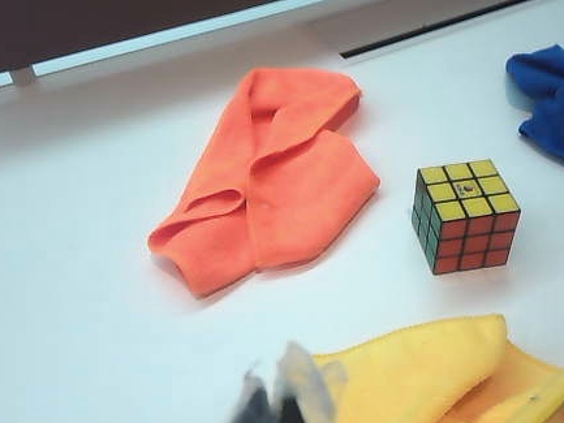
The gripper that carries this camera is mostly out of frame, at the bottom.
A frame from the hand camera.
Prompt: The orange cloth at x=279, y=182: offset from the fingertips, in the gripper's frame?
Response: 3.6 cm to the left, 16.3 cm down, 36.5 cm forward

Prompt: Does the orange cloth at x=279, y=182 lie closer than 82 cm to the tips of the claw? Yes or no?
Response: yes

